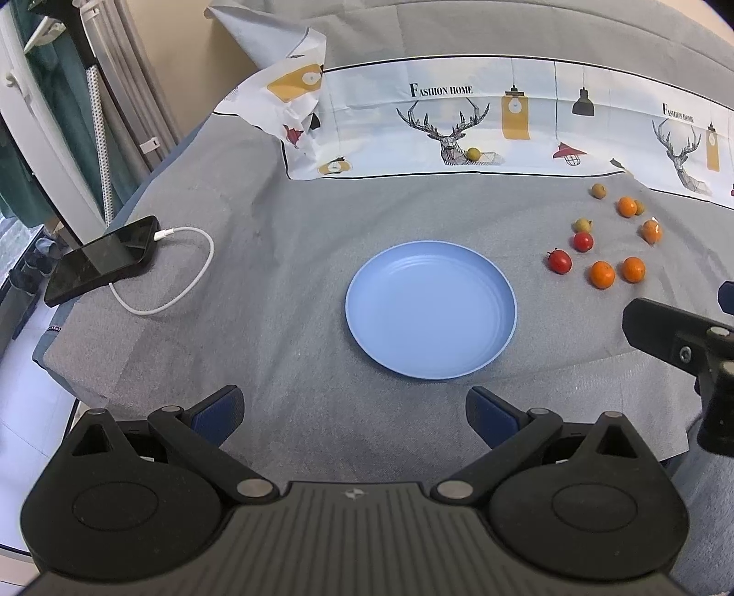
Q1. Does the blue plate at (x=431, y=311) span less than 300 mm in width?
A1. yes

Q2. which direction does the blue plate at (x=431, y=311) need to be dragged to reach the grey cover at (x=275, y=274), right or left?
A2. left

